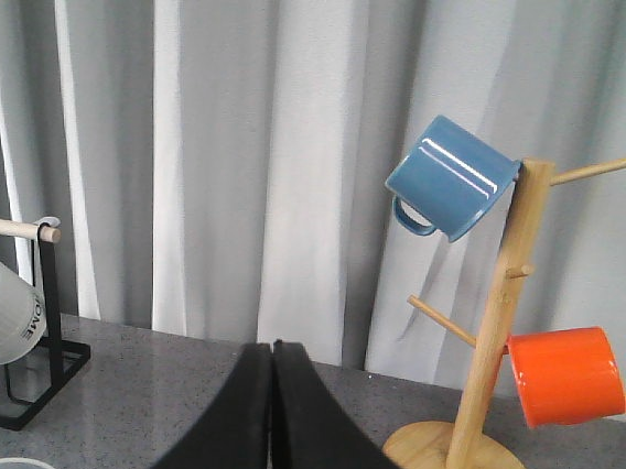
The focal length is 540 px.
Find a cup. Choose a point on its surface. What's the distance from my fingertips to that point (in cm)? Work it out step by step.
Where the fingertips would meet: pixel (283, 400), depth ≈ 11.7 cm
Cup: pixel (451, 176), depth ≈ 37.2 cm
Ahead = object depth − fingertip depth = 37.2 − 11.7 = 25.5 cm
Right of the fingertips ≈ 12.1 cm
Down from the fingertips ≈ -8.3 cm
Straight-line distance = √(ahead² + right² + down²) = √(25.5² + 12.1² + (-8.3)²) = 29.4 cm
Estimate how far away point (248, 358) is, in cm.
11.4
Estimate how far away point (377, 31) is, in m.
0.52
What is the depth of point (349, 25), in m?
0.49
